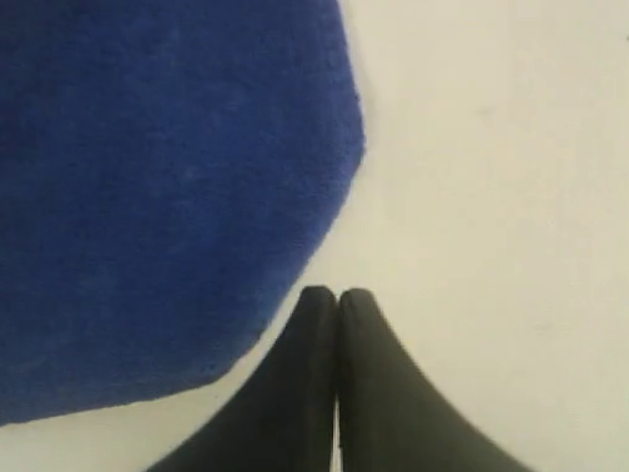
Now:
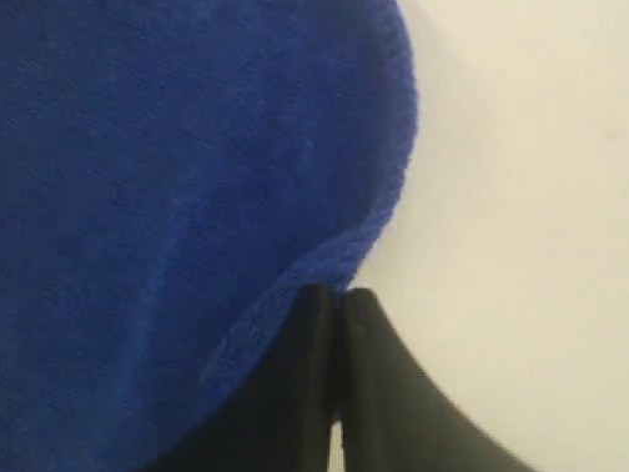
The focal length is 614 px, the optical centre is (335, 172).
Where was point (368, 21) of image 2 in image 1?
out of view
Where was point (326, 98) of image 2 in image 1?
[223, 0]
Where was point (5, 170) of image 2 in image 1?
out of view
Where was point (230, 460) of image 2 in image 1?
on the gripper
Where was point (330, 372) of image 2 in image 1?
on the gripper
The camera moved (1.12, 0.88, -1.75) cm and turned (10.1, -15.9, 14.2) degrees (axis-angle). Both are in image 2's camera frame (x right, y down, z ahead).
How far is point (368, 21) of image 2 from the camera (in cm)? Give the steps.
Same point in image 1: out of view, so can't triangulate
Depth ≈ 16.2 cm
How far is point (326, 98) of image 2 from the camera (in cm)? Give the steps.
Same point in image 1: (223, 0)
Lens distortion: small
Corrected for the turn = (223, 0) rotated by (-10.1, 15.9, -14.2) degrees = (370, 124)
Shift in x = 370 - 326 = 44 px
Pixels from centre = 370 - 335 = 35 px
Depth = (focal length × move right - pixels from centre × move ahead) / shift = (614 × 1.12 - 35 × (-1.75)) / 44 = (687.68 - (-61.25)) / 44 = 748.93 / 44 = 17.0 cm
